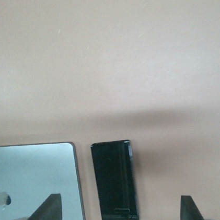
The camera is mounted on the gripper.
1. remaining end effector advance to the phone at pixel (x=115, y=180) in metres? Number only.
0.196
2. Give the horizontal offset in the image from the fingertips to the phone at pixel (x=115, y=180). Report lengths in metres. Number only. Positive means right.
-0.025
